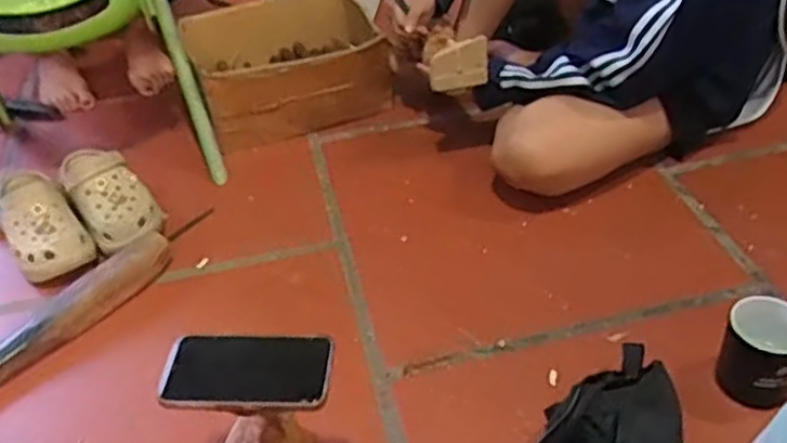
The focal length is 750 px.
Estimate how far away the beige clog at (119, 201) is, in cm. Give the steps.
Opposite edges: (80, 149), (135, 240)
Real span ≈ 15.3 cm
Span in pixels = √((135 - 80)² + (240 - 149)²) = 106 px
Distance = focal length × real span / span in pixels = 750 × 15.3 / 106 = 108.3 cm
